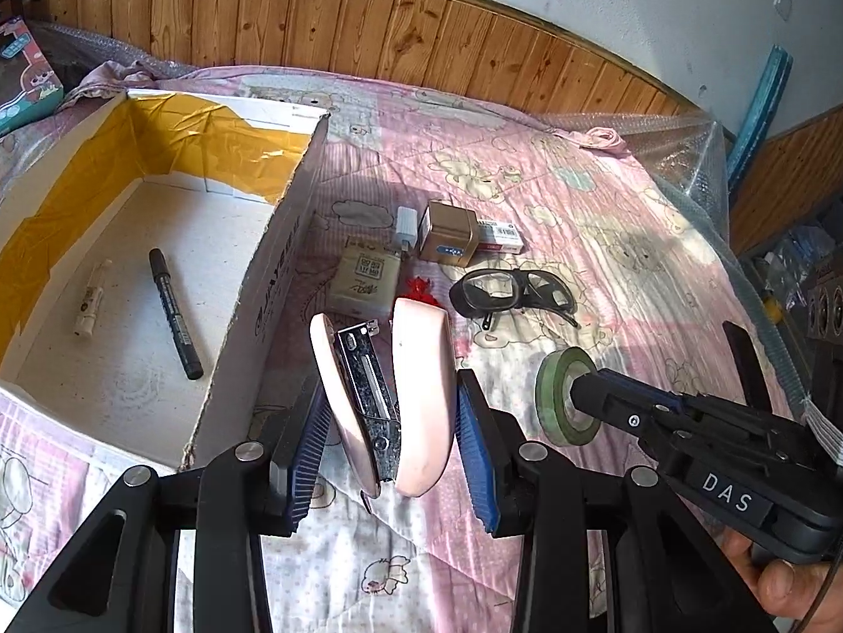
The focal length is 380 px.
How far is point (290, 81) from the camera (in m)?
0.614
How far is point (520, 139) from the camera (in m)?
0.679
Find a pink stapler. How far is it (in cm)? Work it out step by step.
Position in the image: (384, 393)
Edge pixels: (331, 411), (455, 388)
Apparent size = √((455 − 331)² + (411 − 388)²) = 126 px
Actual size ≈ 3.5 cm
Distance from the camera = focal length × actual size / apparent size = 380 × 3.5 / 126 = 10.6 cm
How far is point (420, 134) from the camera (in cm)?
59.1
